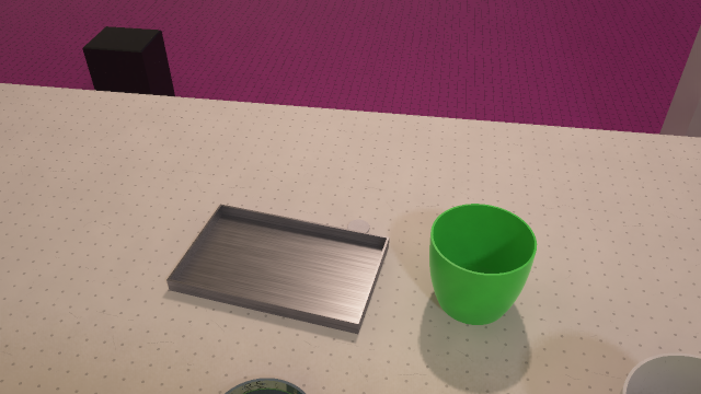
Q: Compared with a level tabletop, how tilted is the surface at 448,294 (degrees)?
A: 81°
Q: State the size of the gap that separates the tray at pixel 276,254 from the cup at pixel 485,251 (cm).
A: 5 cm
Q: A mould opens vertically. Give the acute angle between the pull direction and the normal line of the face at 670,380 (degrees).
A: 88°
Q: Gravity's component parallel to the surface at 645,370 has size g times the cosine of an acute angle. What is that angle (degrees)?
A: 2°
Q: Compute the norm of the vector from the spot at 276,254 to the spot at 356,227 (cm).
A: 9 cm
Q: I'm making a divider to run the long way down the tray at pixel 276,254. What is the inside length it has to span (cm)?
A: 17 cm
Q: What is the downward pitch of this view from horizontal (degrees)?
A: 39°
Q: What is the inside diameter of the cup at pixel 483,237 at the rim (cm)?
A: 8 cm
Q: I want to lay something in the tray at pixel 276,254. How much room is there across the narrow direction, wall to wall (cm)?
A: 11 cm
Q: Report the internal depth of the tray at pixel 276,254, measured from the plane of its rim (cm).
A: 1 cm
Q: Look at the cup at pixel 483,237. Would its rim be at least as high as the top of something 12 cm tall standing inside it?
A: no
